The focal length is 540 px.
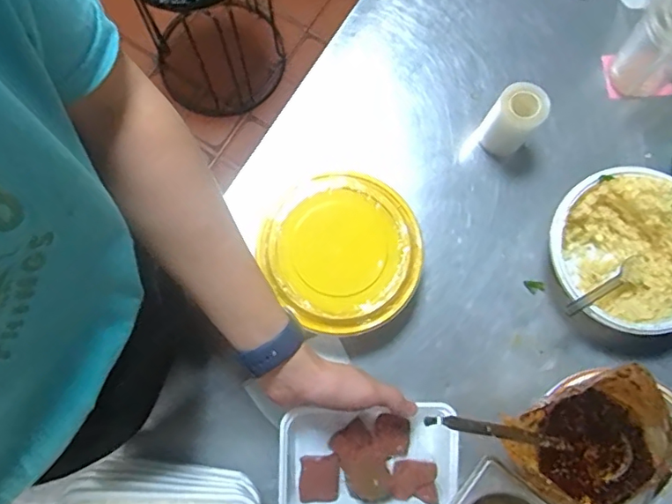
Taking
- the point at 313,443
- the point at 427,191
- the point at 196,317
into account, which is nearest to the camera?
the point at 313,443

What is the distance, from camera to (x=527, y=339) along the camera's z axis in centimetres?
60.8

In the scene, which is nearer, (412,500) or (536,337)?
(412,500)

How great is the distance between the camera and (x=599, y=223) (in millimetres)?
611

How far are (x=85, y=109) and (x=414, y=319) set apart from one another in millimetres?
400

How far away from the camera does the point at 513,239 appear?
2.057 ft

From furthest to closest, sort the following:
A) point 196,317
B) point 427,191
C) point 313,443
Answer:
point 427,191, point 196,317, point 313,443

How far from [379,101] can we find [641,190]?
307 millimetres

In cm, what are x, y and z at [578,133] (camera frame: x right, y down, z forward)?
(29.1, -14.3, 66.4)

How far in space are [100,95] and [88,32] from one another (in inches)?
1.85

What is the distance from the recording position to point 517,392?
596mm

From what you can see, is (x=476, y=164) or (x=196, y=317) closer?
(x=196, y=317)

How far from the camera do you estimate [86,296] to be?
13.68 inches

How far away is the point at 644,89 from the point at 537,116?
0.186 meters

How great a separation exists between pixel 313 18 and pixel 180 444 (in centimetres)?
131.5

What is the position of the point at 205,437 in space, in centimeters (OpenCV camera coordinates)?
(-14.2, 20.2, 58.2)

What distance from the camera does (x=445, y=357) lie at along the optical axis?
0.599 meters

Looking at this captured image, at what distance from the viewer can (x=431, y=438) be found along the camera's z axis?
529 mm

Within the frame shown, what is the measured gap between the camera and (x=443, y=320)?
0.607m

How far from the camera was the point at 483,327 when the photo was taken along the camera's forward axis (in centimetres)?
60.8

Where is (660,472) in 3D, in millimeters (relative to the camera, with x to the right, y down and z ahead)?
(318, 217, 544)

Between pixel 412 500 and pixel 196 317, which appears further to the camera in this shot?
pixel 196 317

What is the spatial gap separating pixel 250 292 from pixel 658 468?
44.1 centimetres
